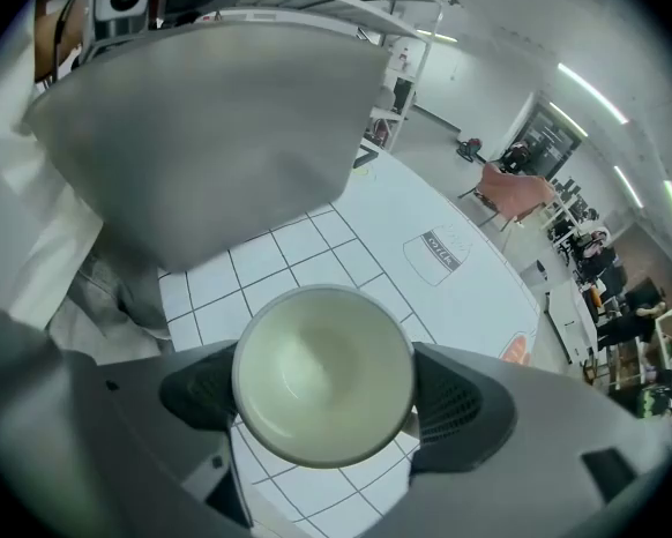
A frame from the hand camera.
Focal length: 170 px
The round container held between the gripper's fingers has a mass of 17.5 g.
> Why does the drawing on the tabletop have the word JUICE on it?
The word on the drawing is MILK, not JUICE.
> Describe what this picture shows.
A gripper holds a round, pale cup above a white surface with a grid and drawings, in a large room with furniture and equipment in the background.
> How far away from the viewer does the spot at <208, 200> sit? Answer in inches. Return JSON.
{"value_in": 5.6}
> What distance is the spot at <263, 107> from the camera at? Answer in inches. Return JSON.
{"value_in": 4.2}
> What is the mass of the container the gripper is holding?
17.5 g
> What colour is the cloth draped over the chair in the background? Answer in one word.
Pink
